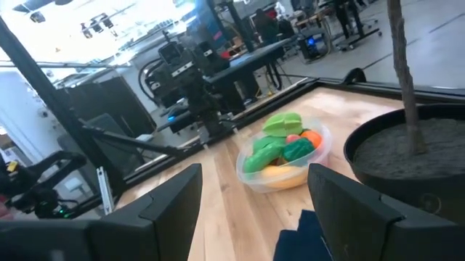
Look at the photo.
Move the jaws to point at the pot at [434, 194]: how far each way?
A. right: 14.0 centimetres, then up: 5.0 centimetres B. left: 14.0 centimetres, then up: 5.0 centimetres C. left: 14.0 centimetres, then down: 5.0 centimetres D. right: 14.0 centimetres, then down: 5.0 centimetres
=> D
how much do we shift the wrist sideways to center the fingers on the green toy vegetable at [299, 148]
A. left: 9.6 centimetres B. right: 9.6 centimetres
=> B
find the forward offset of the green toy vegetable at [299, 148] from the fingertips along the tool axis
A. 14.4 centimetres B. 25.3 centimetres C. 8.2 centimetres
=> B
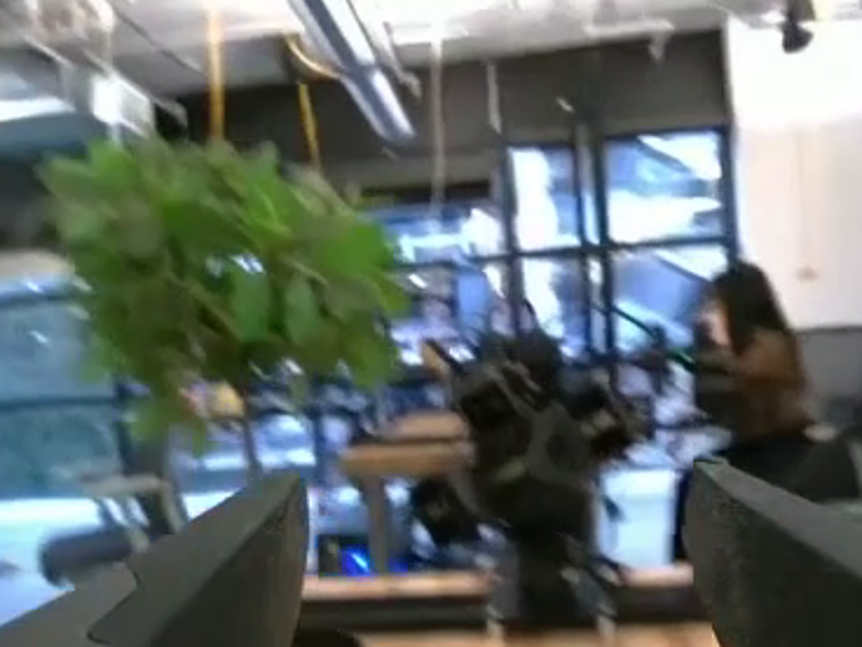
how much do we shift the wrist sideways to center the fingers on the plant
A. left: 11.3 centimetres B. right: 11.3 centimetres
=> A
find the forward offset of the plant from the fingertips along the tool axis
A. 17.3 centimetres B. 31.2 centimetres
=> B
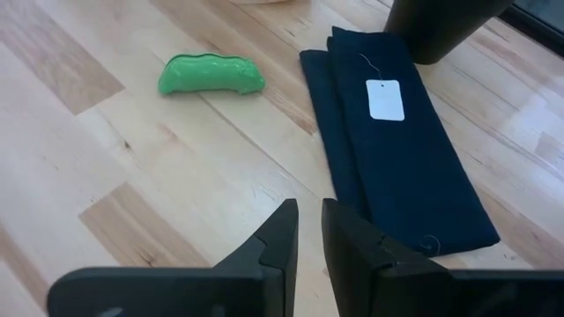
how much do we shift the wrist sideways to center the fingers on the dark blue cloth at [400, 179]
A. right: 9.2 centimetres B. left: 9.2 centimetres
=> A
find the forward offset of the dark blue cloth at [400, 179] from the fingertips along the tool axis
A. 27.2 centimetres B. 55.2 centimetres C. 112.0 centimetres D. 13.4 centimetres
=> D
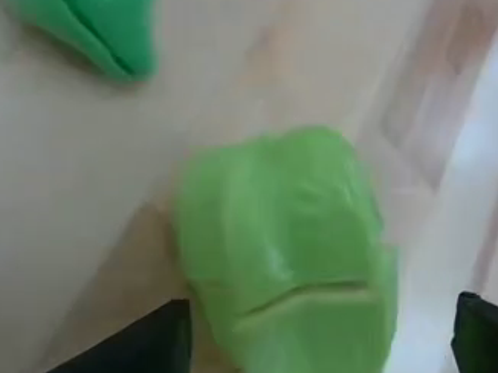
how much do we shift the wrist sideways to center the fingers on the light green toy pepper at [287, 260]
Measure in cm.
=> left: 0.7 centimetres
